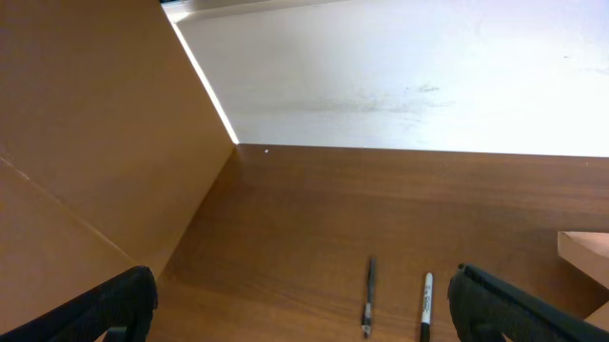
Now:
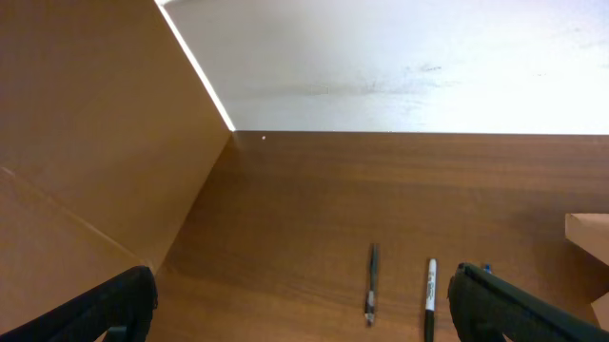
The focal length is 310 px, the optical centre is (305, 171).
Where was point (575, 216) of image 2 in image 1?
[566, 234]
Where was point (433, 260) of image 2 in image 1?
[429, 274]
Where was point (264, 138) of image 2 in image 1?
[266, 151]
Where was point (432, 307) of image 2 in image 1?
[428, 320]
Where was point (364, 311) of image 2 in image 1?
[361, 322]
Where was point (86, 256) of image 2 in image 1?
[89, 260]
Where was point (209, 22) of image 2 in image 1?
[219, 39]
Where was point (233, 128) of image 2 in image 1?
[237, 141]
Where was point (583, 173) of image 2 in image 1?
[576, 193]
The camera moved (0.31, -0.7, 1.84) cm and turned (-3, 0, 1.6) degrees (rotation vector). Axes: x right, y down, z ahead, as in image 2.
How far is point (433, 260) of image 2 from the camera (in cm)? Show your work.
Same point in image 1: (429, 274)
Lens distortion: small
Without the rotation = (429, 274) rotated by (3, 0, -1.6) degrees = (430, 253)
Shift in y = 253 − 260 = -7 px, too small to triangulate
Depth by eye ≈ 52.7 cm
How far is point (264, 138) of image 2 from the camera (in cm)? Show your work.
Same point in image 1: (266, 151)
Lens distortion: small
Without the rotation = (266, 151) rotated by (3, 0, -1.6) degrees = (265, 136)
Shift in y = 136 − 138 = -2 px, too small to triangulate
Depth by eye ≈ 84.5 cm
